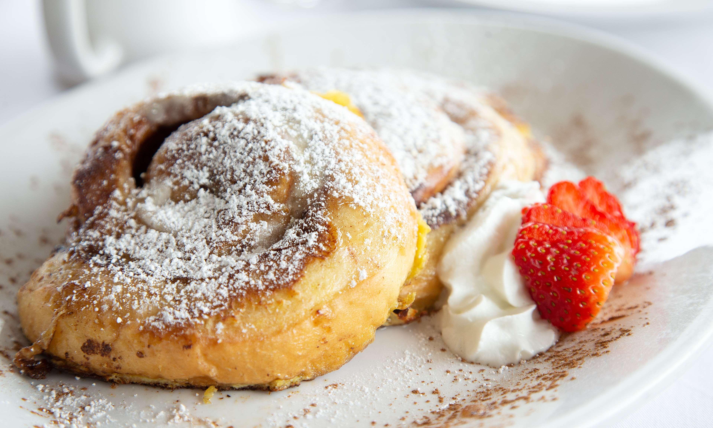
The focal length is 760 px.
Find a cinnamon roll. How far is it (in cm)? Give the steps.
Pixel: (224, 245)
Endpoints: (21, 313), (403, 182)
Size in pixels = √((403 − 21)² + (313 − 182)²) = 404 px
Actual size ≈ 9.9 cm
Distance from the camera = focal length × actual size / size in pixels = 760 × 9.9 / 404 = 18.6 cm
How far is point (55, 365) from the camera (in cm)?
18.9
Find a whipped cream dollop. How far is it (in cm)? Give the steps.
Pixel: (492, 284)
Endpoints: (490, 365), (502, 181)
Size in pixels = √((502 − 490)² + (365 − 181)²) = 184 px
Actual size ≈ 4.9 cm
Distance from the camera = focal length × actual size / size in pixels = 760 × 4.9 / 184 = 20.2 cm
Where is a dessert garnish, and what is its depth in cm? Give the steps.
Pixel: (574, 251)
Endpoints: (559, 327), (590, 177)
Size in pixels = √((590 − 559)² + (327 − 177)²) = 153 px
Actual size ≈ 4.0 cm
Distance from the camera = focal length × actual size / size in pixels = 760 × 4.0 / 153 = 19.9 cm
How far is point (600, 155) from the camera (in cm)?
27.3
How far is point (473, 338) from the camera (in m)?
0.195
